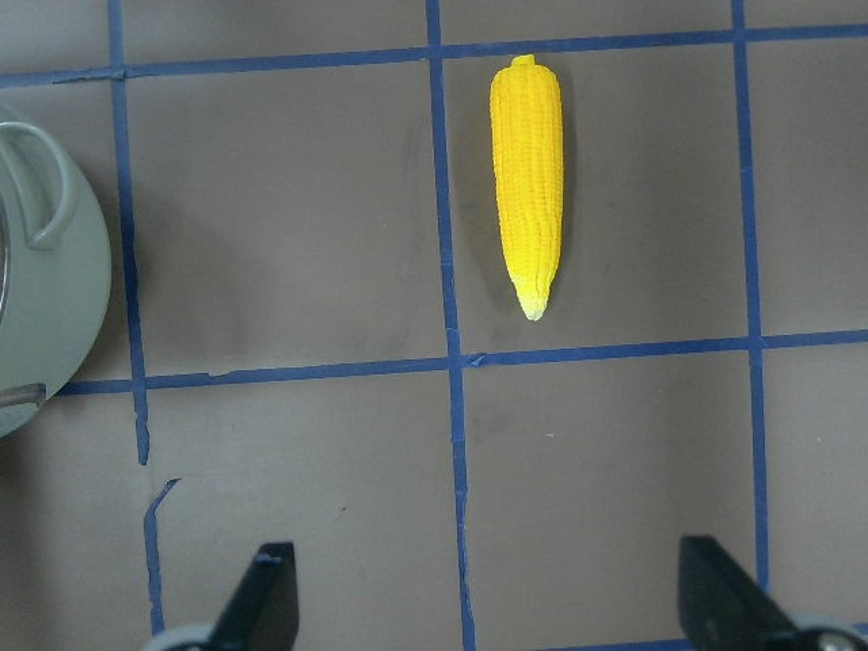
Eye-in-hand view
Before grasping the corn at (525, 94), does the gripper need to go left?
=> Nope
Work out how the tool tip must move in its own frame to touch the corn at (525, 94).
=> Right: 4.7cm, up: 19.1cm, forward: 30.1cm
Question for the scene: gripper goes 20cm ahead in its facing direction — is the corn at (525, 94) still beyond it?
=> Yep
